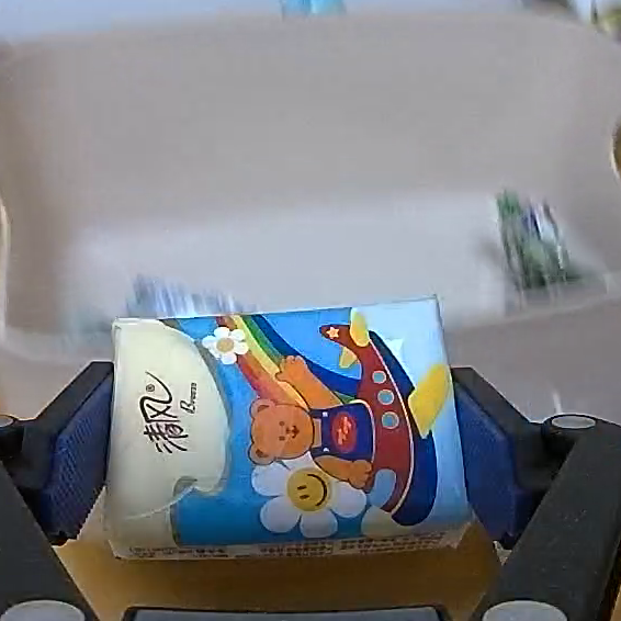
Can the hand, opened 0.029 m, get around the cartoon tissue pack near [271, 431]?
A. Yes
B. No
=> B
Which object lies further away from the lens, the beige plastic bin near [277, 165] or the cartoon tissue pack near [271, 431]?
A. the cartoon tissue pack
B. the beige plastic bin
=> B
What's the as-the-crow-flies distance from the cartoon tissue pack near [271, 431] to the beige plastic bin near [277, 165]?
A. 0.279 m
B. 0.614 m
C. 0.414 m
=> A
